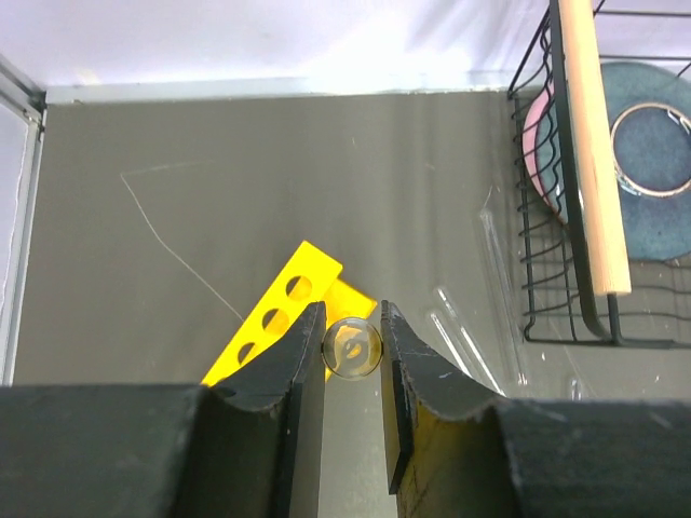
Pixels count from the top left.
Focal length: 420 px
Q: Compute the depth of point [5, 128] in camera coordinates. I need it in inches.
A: Approx. 17.9 inches
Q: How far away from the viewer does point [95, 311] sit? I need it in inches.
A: Approx. 16.4 inches
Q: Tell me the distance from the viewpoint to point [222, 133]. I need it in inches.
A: Approx. 18.4 inches
